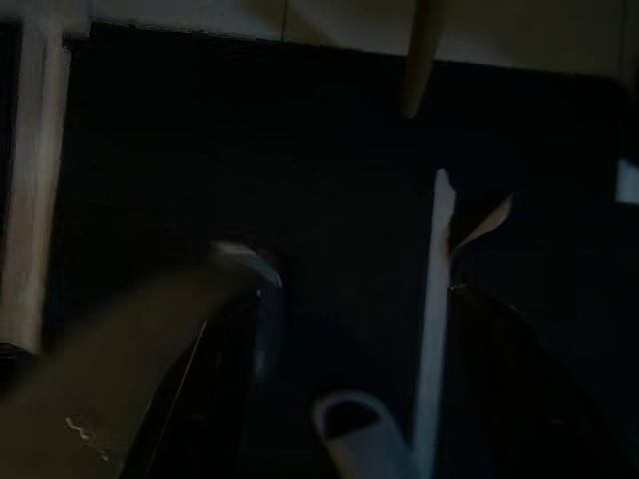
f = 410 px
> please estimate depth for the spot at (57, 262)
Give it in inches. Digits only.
25.1
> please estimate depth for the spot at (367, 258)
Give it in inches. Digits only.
25.8
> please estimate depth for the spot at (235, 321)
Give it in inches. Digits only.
3.7
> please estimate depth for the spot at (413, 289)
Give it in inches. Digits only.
25.3
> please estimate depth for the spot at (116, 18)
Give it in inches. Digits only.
26.4
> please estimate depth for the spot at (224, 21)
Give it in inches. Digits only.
26.7
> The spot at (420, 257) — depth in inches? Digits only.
25.4
